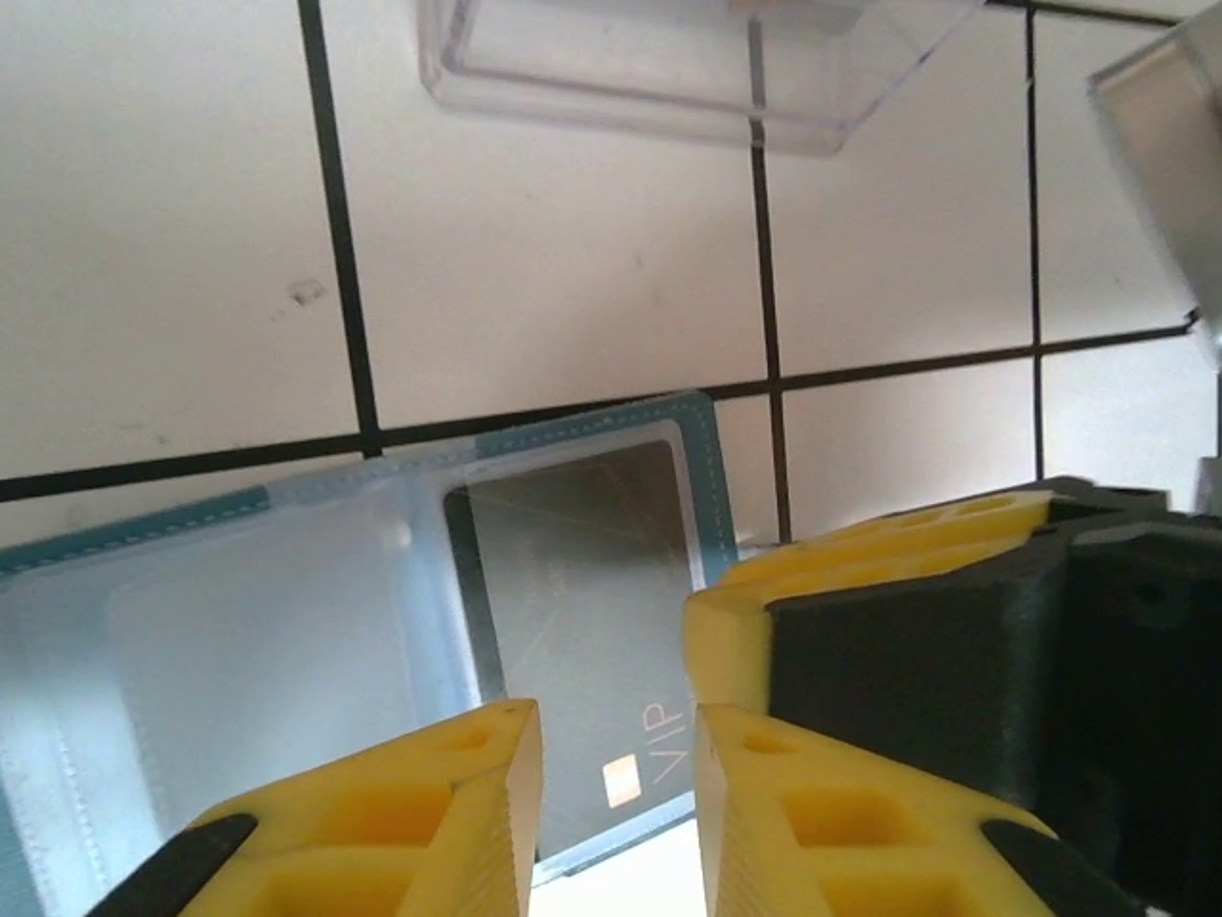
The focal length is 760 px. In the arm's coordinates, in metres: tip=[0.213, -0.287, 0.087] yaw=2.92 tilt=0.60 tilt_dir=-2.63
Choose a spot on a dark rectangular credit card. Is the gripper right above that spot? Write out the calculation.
Dark rectangular credit card: at (575, 612)
Where the gripper would land: (461, 604)
Offset right in the picture ~ 0.026 m
Offset up in the picture ~ -0.004 m
Picture right, in the arm's axes = (cos(yaw), sin(yaw)) = (cos(2.92), sin(2.92)) = (-0.976, 0.220)
Picture up, in the arm's axes = (-sin(yaw), cos(yaw)) = (-0.220, -0.976)
Move = offset right * picture right + offset up * picture up = 0.026 * (-0.976, 0.220) + (-0.004) * (-0.220, -0.976) = (-0.024, 0.010) m
Target = tip + move = (0.213, -0.287) + (-0.024, 0.010) = (0.189, -0.277) m
Length of the move = sqrt((-0.024)**2 + 0.010**2) = 0.026 m
Lined up (within 0.02 m)? 0.026 >= 0.02, so no
